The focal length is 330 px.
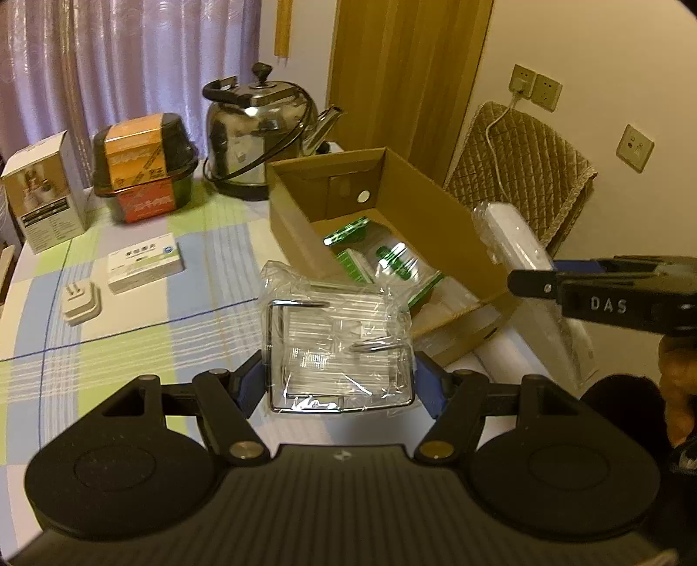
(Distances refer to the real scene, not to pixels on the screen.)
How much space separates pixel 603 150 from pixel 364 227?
0.653 metres

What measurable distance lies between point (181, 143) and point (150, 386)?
51.4 centimetres

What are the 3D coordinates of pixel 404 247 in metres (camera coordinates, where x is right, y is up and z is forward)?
(0.084, 0.042, 0.441)

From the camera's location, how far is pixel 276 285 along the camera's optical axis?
0.147m

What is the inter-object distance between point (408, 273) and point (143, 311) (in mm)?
373

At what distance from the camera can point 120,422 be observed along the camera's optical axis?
58mm

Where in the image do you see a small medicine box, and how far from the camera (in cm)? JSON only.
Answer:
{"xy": [144, 261], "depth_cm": 42.4}

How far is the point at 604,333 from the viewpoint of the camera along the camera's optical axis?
686 millimetres

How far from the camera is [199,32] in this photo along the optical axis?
1007 millimetres

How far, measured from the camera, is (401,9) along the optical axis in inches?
23.60

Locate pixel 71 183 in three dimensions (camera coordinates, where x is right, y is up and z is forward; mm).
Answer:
(-492, 173, 419)

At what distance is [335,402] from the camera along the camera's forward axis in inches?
5.00

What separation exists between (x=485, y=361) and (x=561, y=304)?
0.284 m

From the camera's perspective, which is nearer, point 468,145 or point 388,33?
point 388,33

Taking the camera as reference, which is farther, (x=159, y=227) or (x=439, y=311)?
(x=159, y=227)

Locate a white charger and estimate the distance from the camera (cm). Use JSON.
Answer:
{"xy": [81, 301], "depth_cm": 35.3}

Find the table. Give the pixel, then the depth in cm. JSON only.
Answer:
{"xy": [131, 340], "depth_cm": 36.0}

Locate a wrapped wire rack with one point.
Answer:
[338,344]

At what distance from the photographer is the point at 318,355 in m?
0.136

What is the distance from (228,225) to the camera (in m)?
0.540

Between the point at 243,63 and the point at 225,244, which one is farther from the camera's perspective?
the point at 243,63
